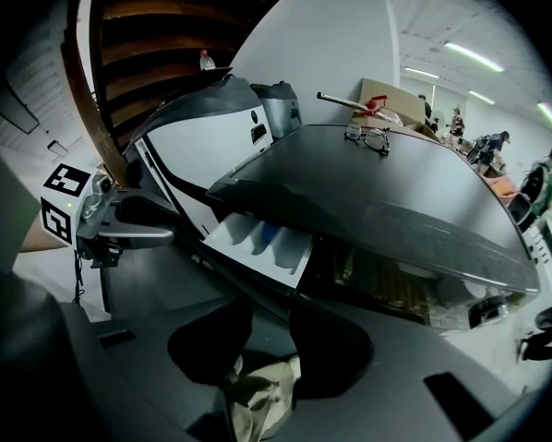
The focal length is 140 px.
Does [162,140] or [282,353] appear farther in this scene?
[282,353]

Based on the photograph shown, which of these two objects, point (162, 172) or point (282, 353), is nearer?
point (162, 172)

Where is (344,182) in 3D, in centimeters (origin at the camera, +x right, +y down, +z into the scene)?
(9.6, -5.5, 18.1)

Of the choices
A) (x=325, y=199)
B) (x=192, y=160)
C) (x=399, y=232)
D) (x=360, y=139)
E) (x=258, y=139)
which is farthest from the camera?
(x=258, y=139)

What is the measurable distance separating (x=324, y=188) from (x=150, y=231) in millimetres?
236

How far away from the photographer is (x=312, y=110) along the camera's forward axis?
113.3 centimetres

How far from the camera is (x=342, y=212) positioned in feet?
0.462

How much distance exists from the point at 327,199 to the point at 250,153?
431 mm

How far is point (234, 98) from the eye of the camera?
368 mm

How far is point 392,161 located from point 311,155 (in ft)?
0.526

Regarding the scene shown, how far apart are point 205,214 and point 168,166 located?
23.3 centimetres

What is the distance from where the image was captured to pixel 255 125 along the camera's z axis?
1.586 feet

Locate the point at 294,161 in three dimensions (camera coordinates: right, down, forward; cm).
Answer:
(3.5, -11.6, 25.7)

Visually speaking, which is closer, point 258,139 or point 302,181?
point 302,181

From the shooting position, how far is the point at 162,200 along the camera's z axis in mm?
199

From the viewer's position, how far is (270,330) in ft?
2.264

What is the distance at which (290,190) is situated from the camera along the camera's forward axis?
0.186 meters

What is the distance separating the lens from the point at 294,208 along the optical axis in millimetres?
158

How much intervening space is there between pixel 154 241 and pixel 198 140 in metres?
0.345

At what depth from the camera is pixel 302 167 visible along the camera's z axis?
231 millimetres

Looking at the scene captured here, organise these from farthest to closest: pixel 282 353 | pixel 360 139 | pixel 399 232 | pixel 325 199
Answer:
pixel 282 353 → pixel 360 139 → pixel 325 199 → pixel 399 232

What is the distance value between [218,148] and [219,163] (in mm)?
50

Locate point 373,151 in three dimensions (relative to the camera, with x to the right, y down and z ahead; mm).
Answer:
(207, -149, 246)
